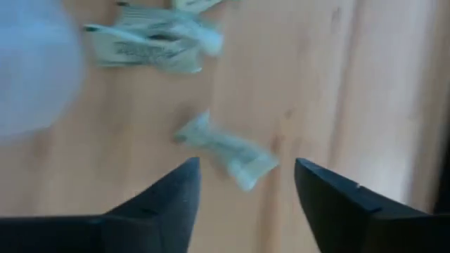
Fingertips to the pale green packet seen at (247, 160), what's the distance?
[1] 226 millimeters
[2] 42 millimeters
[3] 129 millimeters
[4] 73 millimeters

2

